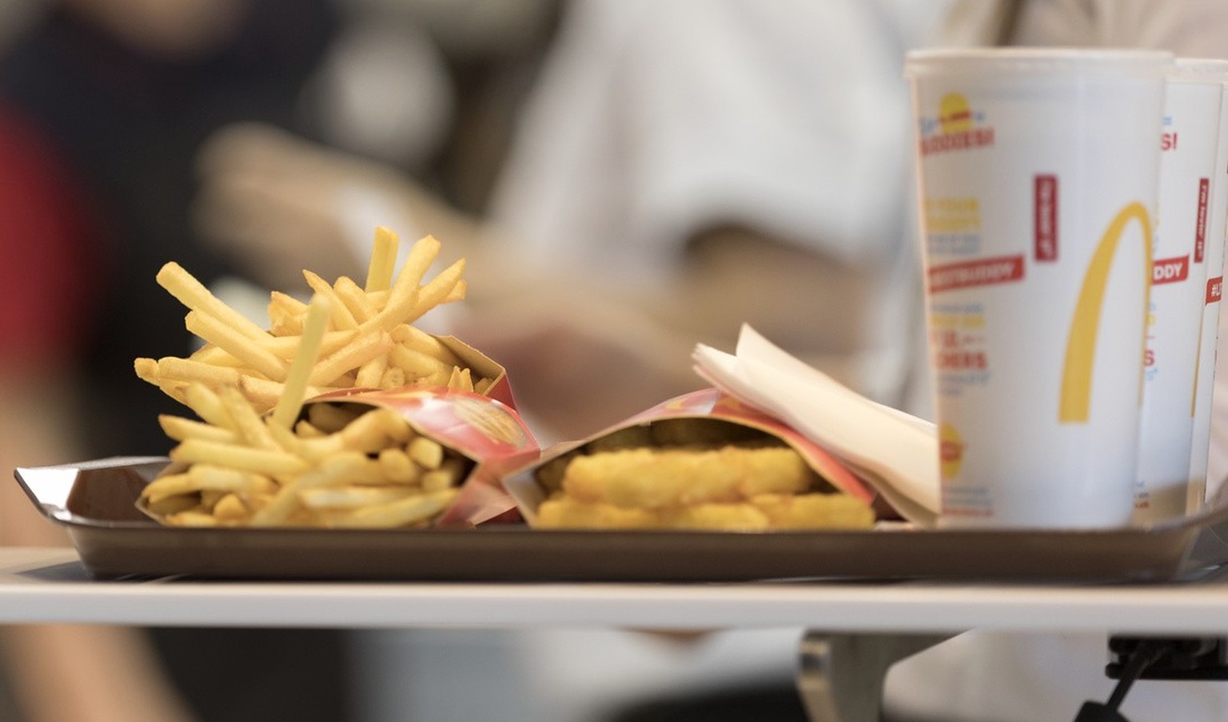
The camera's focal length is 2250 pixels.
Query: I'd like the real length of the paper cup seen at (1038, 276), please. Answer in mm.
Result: 156 mm.
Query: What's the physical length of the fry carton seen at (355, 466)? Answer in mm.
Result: 139 mm.
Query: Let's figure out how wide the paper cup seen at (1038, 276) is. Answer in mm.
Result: 73 mm.
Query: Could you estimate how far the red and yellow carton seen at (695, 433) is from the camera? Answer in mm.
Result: 812 mm.
